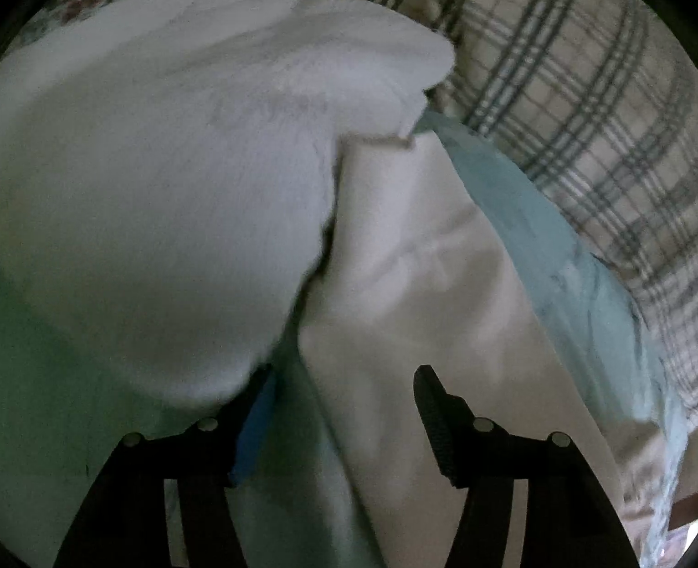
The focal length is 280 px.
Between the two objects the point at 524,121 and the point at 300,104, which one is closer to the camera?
the point at 300,104

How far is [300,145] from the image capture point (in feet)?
0.361

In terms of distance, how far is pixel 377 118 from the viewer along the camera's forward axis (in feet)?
0.487

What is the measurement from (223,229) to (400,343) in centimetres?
9.3

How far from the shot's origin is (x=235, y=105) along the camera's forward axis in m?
0.082

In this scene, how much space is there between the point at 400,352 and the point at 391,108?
0.482ft

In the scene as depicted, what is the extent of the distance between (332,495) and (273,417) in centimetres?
4.1

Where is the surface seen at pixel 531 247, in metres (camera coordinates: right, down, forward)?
(0.148, -0.031, 0.192)

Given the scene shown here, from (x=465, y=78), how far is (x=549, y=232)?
15.5cm

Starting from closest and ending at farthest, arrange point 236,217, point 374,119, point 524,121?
point 236,217, point 374,119, point 524,121

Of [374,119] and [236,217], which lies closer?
[236,217]

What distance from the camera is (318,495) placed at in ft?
0.286

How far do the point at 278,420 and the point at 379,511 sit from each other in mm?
61

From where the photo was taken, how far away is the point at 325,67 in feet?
0.338

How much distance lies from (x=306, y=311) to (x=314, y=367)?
0.083 feet

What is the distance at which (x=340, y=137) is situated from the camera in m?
0.133

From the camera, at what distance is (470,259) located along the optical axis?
0.533ft

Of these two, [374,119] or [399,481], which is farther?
[374,119]

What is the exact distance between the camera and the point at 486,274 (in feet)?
0.534

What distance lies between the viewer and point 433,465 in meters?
0.109

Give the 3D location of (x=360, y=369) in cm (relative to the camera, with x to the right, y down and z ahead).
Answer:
(0.5, 3.8, 12.2)

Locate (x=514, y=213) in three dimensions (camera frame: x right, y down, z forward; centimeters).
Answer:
(13.5, -5.9, 19.7)

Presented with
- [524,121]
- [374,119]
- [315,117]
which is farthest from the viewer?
[524,121]
